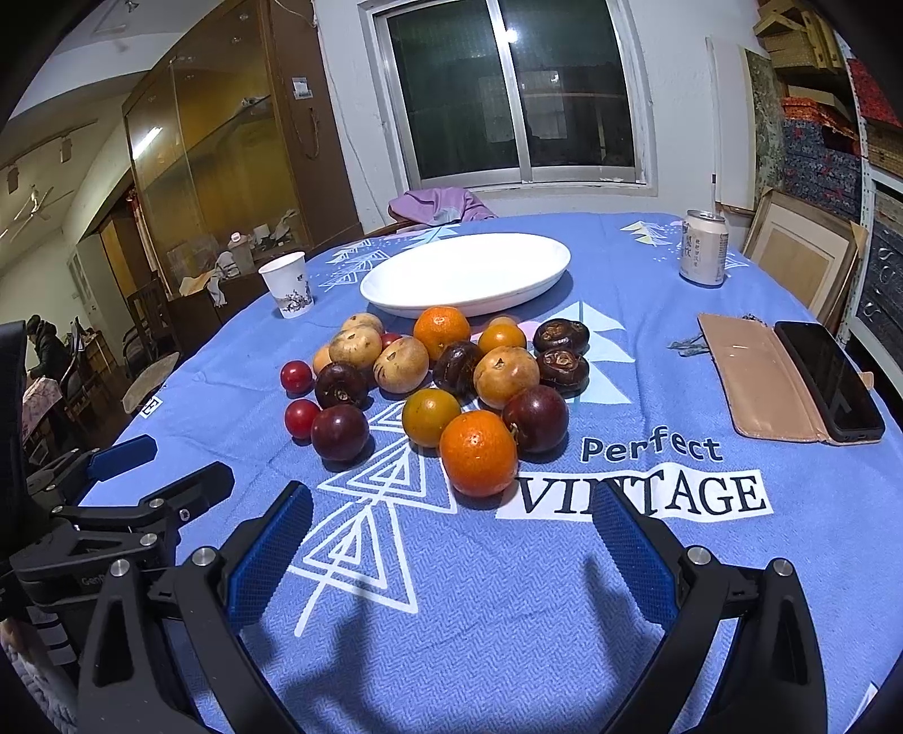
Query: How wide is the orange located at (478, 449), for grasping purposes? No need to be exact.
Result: Somewhere near 4 cm.
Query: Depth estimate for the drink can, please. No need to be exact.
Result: The camera is 32 cm from the drink can.
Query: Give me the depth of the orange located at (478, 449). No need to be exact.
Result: It's about 17 cm away.
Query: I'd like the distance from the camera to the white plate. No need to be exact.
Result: I'd say 44 cm.
